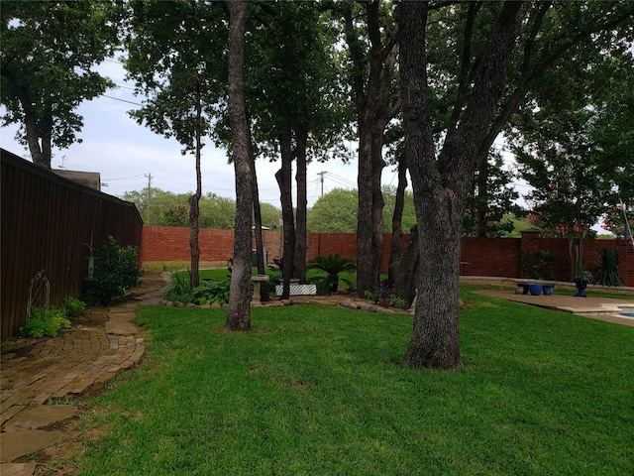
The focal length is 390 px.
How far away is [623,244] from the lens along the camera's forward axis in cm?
1412

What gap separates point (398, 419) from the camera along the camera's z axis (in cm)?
280

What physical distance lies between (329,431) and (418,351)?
1763 millimetres

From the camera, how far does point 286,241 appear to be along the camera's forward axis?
30.8 feet

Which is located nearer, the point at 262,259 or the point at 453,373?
the point at 453,373

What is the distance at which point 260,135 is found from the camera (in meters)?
12.6

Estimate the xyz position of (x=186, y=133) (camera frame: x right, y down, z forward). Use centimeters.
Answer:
(-368, -295, 1114)

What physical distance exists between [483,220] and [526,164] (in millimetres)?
2913

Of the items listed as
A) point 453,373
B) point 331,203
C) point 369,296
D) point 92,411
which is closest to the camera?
point 92,411

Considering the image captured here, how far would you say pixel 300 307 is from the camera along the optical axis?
7918 mm

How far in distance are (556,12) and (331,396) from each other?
29.7 ft

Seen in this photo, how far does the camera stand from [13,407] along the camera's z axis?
2793 mm

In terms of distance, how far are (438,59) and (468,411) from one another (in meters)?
9.83

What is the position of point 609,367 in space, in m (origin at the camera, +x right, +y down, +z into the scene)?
(3.23, 1.43, 4.36)

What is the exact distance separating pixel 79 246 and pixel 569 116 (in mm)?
14642

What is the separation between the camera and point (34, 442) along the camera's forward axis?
2332mm

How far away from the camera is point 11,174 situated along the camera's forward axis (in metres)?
4.30

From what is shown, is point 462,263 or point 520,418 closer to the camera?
point 520,418

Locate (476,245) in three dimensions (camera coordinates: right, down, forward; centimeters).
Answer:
(670, 31, 1653)

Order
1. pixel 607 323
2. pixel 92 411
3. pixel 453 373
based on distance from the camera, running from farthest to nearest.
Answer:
pixel 607 323, pixel 453 373, pixel 92 411

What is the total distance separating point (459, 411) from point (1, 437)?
302 centimetres

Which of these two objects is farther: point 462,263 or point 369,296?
point 462,263

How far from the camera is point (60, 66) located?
1416 centimetres
